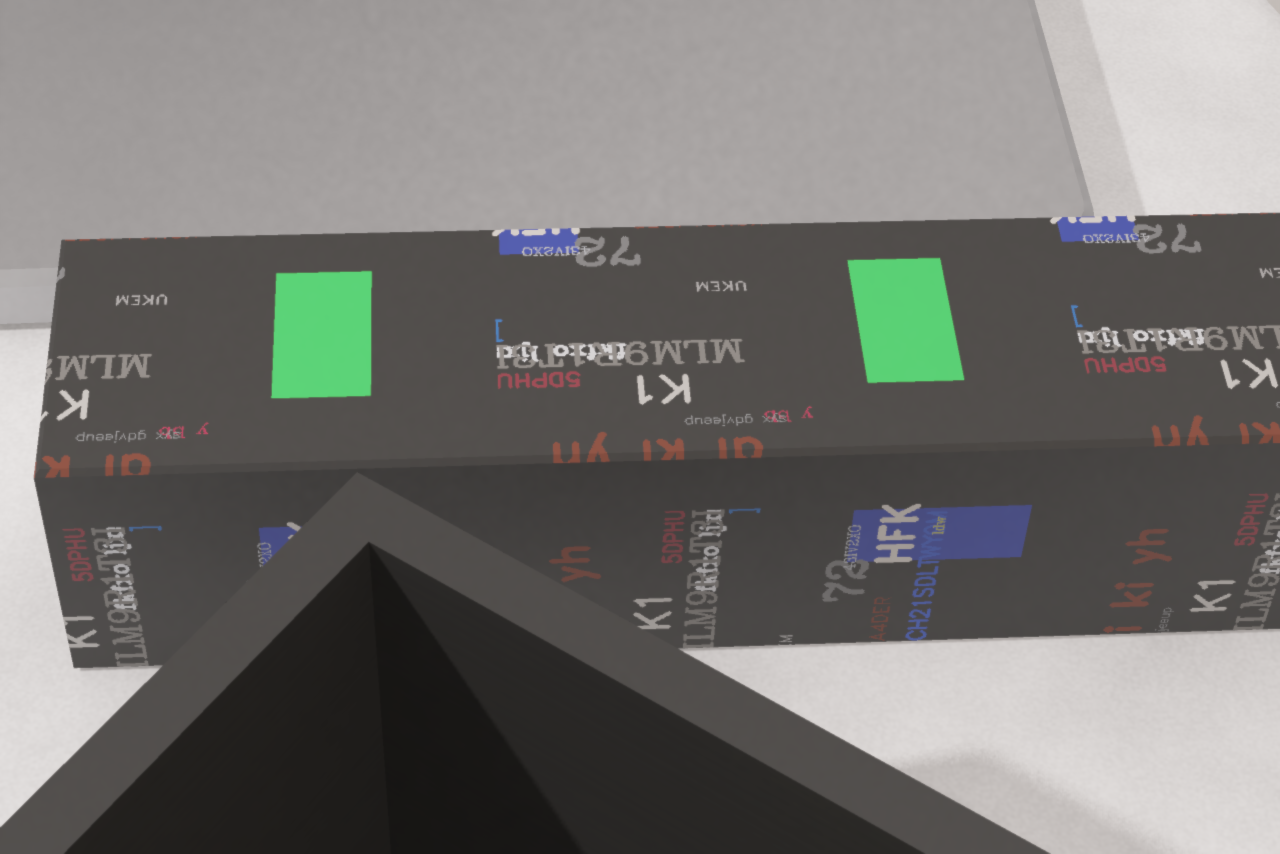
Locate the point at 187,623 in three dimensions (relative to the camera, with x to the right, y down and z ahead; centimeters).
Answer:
(-6.3, 2.7, 37.2)

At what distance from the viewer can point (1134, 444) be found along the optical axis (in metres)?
0.357

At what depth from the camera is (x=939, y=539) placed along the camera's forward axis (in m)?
0.369

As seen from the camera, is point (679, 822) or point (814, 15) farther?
point (814, 15)

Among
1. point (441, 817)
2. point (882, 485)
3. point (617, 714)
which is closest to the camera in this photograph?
point (617, 714)

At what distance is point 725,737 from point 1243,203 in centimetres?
20.6

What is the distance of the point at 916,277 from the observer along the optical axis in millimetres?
376

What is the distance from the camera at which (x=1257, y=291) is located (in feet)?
1.234

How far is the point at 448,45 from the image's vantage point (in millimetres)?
455

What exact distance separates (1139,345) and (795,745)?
11.1 cm

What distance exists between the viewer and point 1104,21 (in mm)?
483

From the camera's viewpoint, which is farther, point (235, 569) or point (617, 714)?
point (235, 569)

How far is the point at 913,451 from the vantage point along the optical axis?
13.97 inches

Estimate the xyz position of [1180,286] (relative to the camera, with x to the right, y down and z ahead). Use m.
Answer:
(0.076, -0.020, 0.376)

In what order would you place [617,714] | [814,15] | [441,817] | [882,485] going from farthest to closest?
[814,15]
[882,485]
[441,817]
[617,714]

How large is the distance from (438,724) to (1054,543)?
0.328 ft

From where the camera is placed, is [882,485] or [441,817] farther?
[882,485]

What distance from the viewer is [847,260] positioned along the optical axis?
37.8cm

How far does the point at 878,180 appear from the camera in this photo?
0.435 m

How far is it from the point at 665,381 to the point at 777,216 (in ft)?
0.247

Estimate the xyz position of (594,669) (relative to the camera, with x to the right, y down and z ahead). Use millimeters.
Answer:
(-5, 26, 288)

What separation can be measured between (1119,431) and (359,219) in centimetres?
13.3
